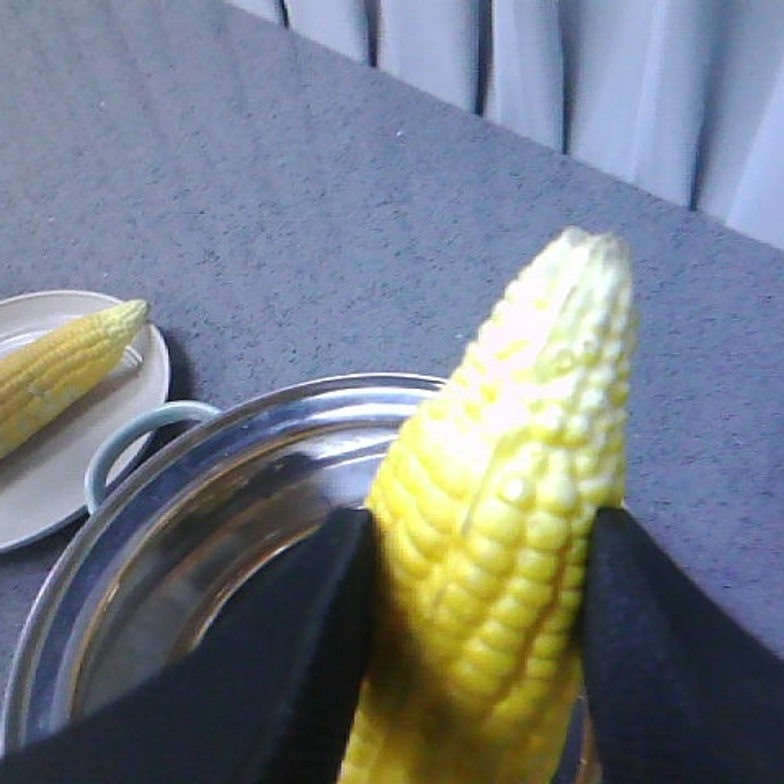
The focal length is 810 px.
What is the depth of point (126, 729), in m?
0.07
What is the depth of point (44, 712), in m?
0.29
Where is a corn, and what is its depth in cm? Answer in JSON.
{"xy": [492, 482], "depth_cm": 11.0}
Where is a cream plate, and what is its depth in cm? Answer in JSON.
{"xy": [28, 497], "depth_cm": 48.5}
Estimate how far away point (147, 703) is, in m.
0.07
